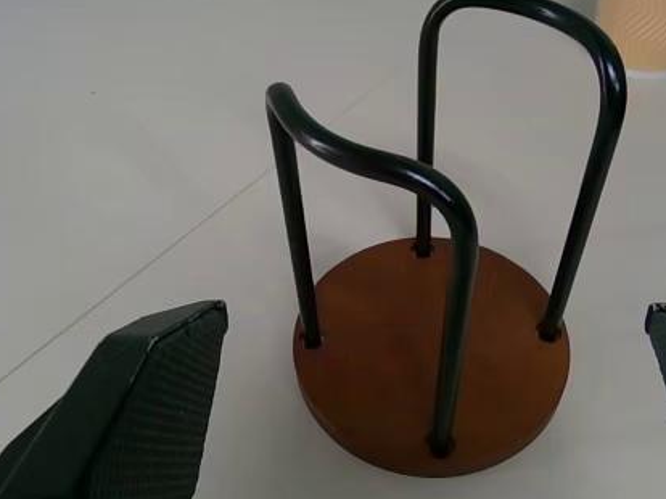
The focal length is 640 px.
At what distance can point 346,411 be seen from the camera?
21.5 centimetres

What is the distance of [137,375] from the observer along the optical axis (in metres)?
0.07

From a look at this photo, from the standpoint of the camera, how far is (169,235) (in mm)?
302

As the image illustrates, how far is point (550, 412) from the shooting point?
204 millimetres

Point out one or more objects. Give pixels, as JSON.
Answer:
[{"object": "wire cup holder", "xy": [433, 353]}]

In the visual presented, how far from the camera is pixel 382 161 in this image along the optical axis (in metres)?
0.12

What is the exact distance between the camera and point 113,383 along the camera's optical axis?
71 mm

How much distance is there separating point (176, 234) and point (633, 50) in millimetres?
272

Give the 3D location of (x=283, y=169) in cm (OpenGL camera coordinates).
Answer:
(-1.3, 2.1, -17.1)

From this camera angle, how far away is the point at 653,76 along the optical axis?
364mm

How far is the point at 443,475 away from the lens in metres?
0.20

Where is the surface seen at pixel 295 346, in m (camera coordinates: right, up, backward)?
(-0.014, -0.037, -0.238)
